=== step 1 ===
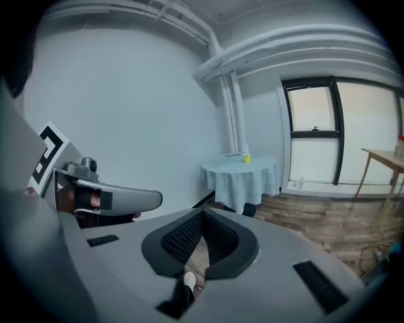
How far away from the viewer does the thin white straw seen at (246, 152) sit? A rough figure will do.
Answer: 0.9m
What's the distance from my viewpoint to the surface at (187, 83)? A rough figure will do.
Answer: 1.1m
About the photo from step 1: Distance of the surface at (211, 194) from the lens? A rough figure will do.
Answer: 1.6m
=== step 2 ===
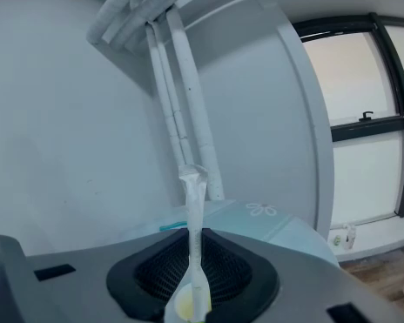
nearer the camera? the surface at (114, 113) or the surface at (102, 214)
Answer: the surface at (102, 214)
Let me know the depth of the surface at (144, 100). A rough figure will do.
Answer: 1.0m
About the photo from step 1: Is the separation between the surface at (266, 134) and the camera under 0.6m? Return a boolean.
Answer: false
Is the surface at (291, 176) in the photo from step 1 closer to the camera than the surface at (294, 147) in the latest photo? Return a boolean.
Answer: false
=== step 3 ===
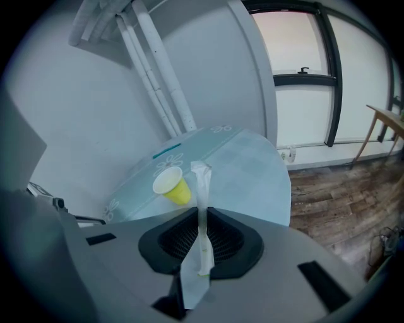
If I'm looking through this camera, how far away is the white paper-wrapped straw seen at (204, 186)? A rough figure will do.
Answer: 0.1m
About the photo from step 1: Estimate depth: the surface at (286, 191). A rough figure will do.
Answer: 1.2m
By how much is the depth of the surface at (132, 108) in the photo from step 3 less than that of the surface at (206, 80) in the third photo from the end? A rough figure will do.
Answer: 0.6m
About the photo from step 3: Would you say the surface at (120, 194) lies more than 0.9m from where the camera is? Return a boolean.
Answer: false
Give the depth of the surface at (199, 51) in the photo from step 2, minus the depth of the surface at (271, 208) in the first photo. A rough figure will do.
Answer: -0.3m
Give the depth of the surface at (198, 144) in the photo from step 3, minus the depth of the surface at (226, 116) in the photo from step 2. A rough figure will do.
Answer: -0.3m
